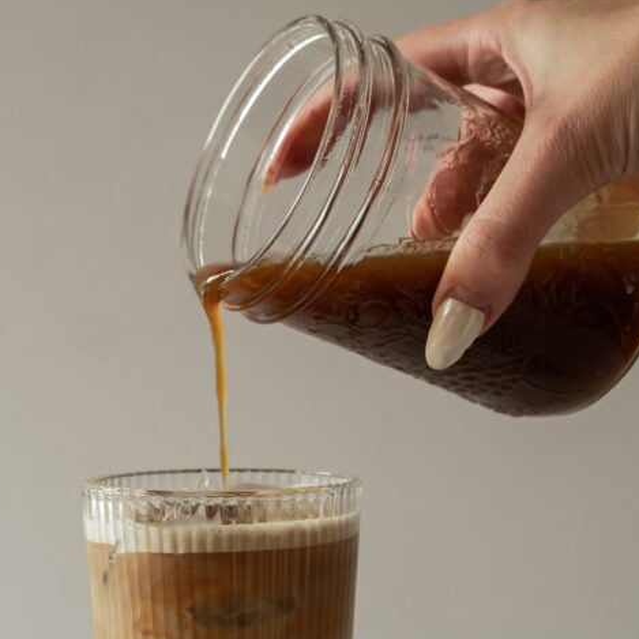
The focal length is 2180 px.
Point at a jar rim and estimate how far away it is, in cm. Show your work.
Position in the image: (232, 123)
Endpoints: (199, 292), (330, 19)
Size in the image = √((330 - 199)² + (292 - 19)²) = 303 px
Physical size ≈ 8.5 cm
Distance from the camera = focal length × physical size / size in the image = 2180 × 8.5 / 303 = 61.2 cm
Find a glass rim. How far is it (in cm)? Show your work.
Position in the image: (210, 493)
Endpoints: (85, 485), (360, 482)
Size in the image = √((360 - 85)² + (485 - 482)²) = 275 px
Physical size ≈ 7.6 cm
Distance from the camera = focal length × physical size / size in the image = 2180 × 7.6 / 275 = 60.2 cm
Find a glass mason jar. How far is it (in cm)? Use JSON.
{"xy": [393, 217], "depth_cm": 57.4}
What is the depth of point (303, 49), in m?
0.62
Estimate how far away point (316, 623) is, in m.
0.59
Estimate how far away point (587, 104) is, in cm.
57.0
